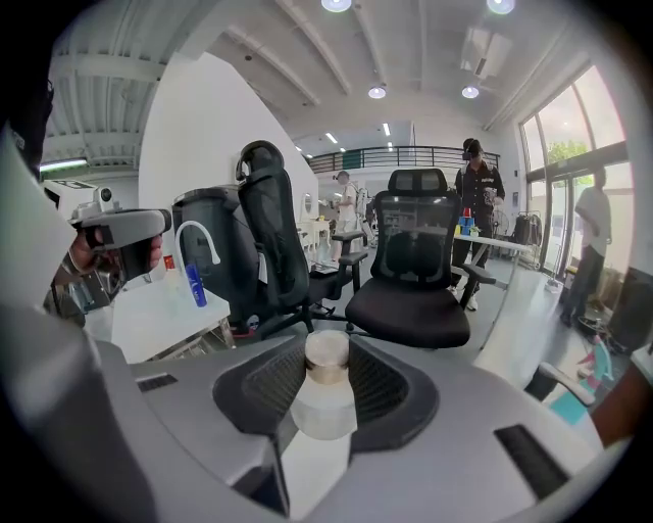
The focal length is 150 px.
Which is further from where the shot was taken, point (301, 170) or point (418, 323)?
point (301, 170)

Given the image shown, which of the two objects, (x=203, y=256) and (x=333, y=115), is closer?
(x=203, y=256)

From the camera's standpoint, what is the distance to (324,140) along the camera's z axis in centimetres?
565.0

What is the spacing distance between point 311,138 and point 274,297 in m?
7.476

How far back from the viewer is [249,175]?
593mm

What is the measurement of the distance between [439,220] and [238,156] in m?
2.862

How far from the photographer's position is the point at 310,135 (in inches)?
221.42

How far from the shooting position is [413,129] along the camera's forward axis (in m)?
4.368

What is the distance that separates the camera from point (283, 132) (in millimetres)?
2850

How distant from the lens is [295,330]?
1.138 m

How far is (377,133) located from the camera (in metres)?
4.909

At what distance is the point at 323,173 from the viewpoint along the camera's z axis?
5.968m

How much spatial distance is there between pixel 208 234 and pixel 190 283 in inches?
8.60

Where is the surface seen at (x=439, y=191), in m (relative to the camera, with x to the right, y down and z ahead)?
(0.671, -0.410, 0.766)

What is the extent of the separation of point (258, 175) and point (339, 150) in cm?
672.5

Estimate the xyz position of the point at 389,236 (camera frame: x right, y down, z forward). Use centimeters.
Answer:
(38.8, -14.6, 93.0)

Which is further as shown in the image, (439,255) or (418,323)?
(439,255)

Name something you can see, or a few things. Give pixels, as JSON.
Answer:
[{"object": "small translucent white bottle", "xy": [323, 414]}]
